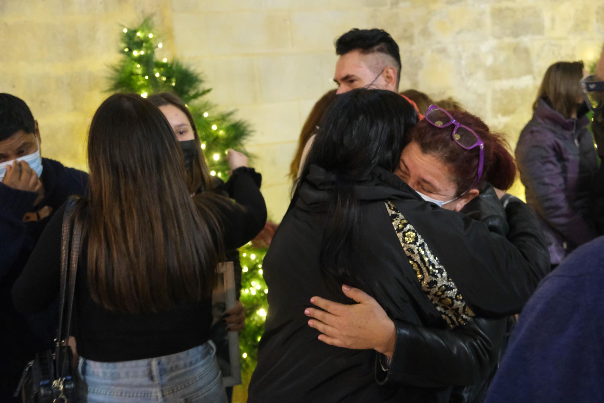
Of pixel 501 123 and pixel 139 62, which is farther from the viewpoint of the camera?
pixel 501 123

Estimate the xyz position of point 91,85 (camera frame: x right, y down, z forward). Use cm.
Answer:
(-158, -87, 402)

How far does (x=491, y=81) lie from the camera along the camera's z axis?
186 inches

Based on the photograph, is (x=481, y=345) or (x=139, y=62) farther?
(x=139, y=62)

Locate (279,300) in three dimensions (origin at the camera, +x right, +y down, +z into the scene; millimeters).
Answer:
(-60, 261, 1426)

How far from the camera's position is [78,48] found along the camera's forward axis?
13.0 ft

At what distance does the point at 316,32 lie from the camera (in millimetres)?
4188

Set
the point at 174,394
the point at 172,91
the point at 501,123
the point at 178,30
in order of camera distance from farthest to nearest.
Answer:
1. the point at 501,123
2. the point at 178,30
3. the point at 172,91
4. the point at 174,394

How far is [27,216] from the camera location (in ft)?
7.23

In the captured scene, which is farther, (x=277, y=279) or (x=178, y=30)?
(x=178, y=30)

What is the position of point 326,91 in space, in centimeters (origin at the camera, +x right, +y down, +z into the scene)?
(19, -87, 428)

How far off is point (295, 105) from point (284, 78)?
8.7 inches

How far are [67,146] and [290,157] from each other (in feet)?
5.54

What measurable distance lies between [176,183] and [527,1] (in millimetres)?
4187

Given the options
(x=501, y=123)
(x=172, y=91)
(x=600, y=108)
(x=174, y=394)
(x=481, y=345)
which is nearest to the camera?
(x=600, y=108)

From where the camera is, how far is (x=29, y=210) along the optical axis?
6.68 ft

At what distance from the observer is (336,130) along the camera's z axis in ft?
4.63

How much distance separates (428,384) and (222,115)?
222 centimetres

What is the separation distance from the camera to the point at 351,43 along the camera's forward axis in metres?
2.72

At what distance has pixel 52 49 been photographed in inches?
153

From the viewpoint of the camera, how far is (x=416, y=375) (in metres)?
1.30

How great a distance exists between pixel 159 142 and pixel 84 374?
2.50 ft

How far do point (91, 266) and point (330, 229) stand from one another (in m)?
0.75
